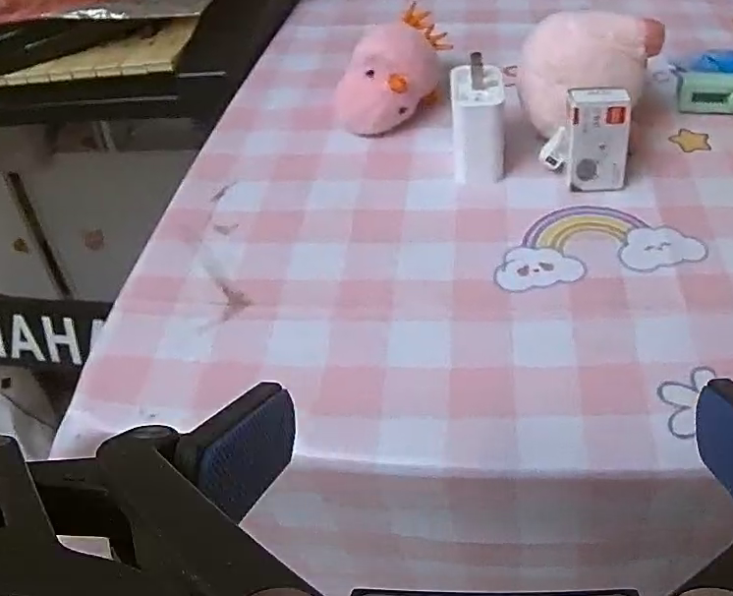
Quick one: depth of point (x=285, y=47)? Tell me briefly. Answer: From the viewpoint of this photo, point (x=285, y=47) is 545mm away.
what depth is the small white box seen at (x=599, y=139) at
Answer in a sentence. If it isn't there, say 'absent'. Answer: From where the picture was taken, the small white box seen at (x=599, y=139) is about 358mm away.
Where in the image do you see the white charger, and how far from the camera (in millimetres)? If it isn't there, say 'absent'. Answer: (x=479, y=124), 369mm
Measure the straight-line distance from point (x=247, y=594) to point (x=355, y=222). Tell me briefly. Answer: Straight-line distance, point (x=247, y=594) to point (x=355, y=222): 324mm.
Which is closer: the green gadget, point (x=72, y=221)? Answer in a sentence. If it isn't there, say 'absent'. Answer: Of point (x=72, y=221) and the green gadget, the one nearer the lens is the green gadget.
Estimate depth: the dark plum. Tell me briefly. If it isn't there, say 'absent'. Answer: absent
